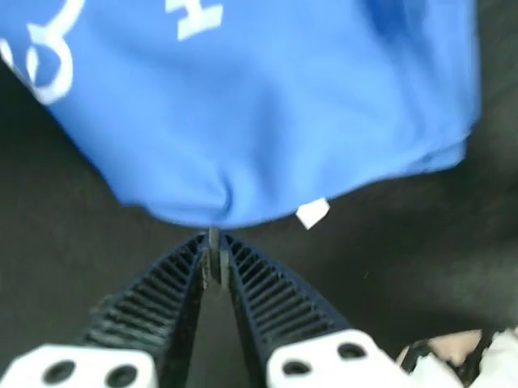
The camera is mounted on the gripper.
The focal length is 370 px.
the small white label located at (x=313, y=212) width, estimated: 1.1 cm
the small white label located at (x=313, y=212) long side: 1.7 cm
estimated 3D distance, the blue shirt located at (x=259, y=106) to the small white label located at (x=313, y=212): 6.1 cm
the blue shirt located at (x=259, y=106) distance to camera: 17.2 cm
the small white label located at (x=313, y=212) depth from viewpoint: 19.0 cm
